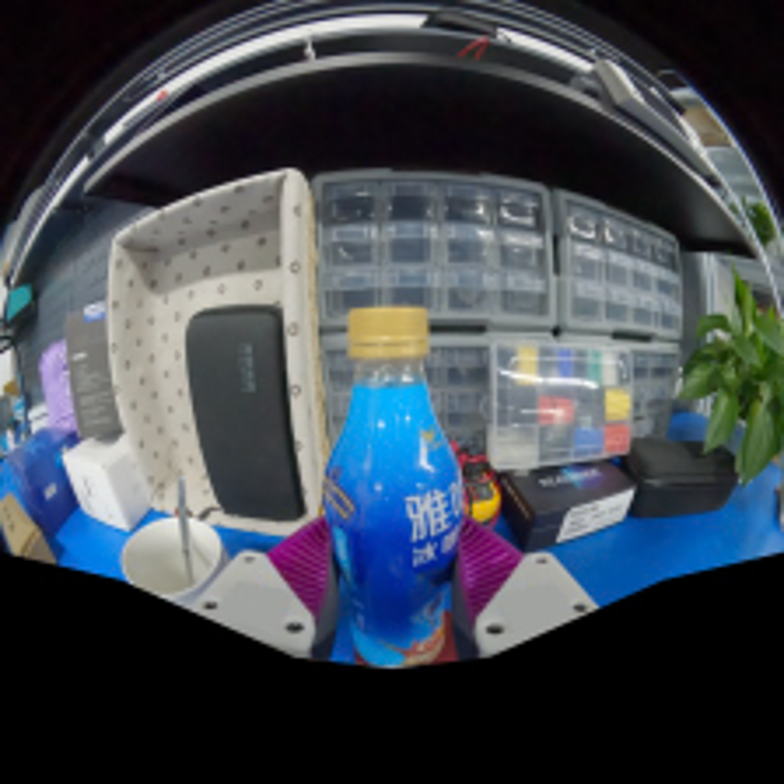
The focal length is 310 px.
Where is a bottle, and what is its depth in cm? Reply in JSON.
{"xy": [393, 484], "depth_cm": 9.2}
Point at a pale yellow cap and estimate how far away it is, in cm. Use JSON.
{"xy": [372, 334], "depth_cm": 9.7}
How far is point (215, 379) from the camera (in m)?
0.238
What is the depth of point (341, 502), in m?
0.097
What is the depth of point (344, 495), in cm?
9.6
